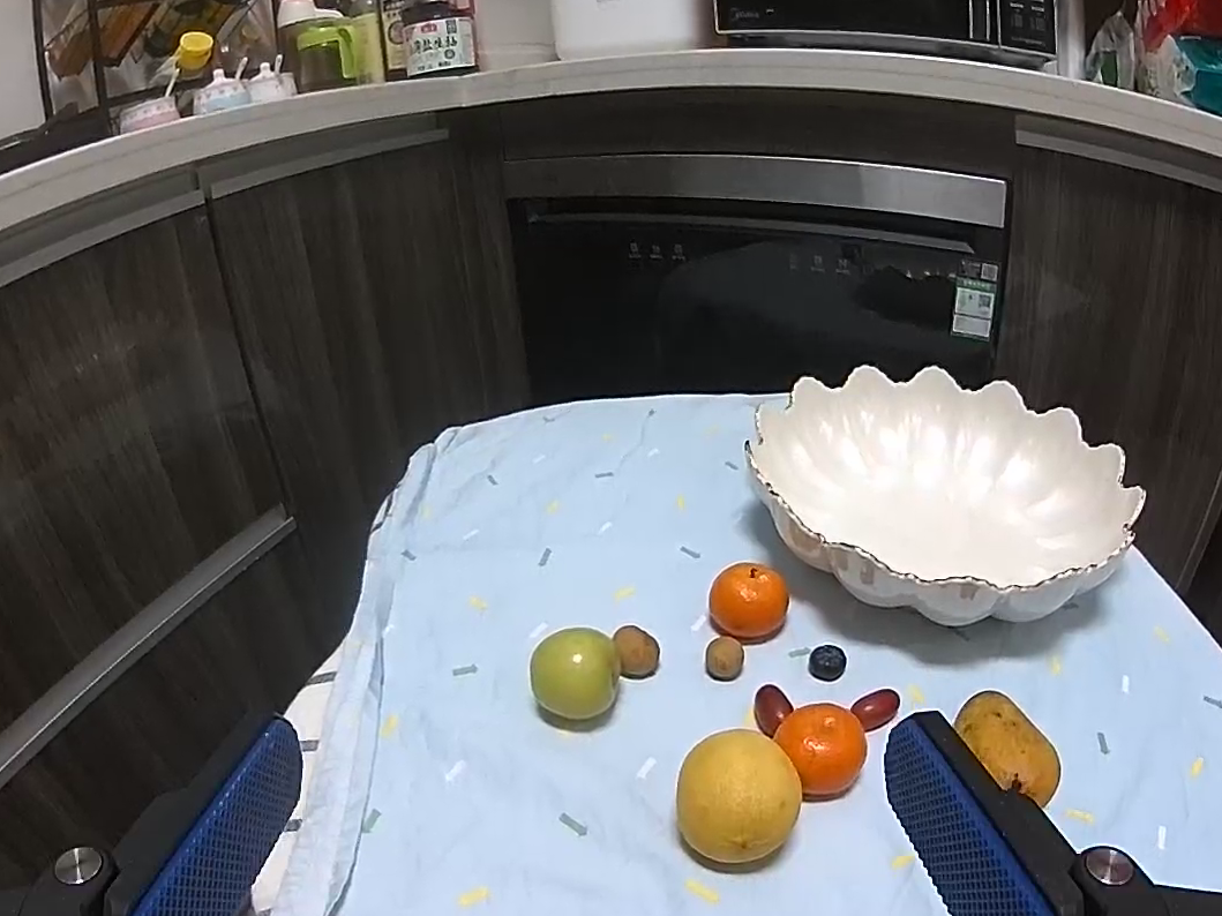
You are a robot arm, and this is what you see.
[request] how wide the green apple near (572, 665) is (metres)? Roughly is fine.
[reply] roughly 0.04 m
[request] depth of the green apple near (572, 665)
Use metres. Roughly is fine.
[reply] 0.34 m from the camera.
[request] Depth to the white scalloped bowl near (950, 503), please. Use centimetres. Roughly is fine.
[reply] Estimated at 49 cm.
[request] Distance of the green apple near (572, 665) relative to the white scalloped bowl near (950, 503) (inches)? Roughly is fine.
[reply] Looks like 13 in.
